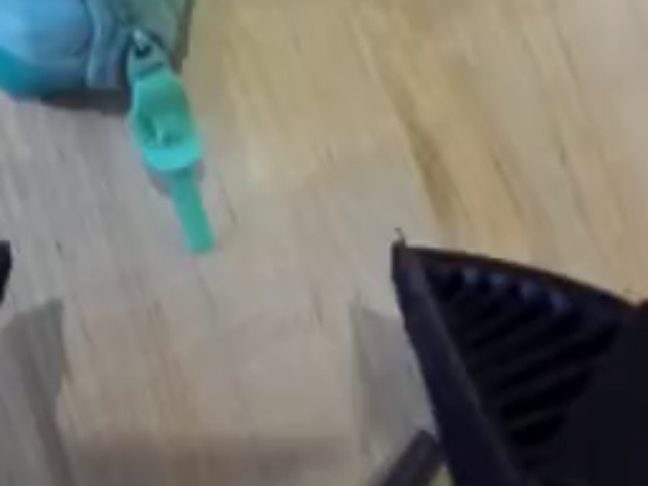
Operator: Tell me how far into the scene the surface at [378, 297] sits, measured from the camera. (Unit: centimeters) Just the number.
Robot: 29.4
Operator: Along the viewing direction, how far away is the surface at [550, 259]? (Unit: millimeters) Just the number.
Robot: 307
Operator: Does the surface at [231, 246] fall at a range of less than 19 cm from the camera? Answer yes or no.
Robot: No
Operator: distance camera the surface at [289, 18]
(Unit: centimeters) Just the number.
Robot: 29.8
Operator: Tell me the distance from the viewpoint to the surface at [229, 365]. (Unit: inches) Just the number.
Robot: 11.1
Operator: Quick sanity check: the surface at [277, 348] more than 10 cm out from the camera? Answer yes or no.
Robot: Yes
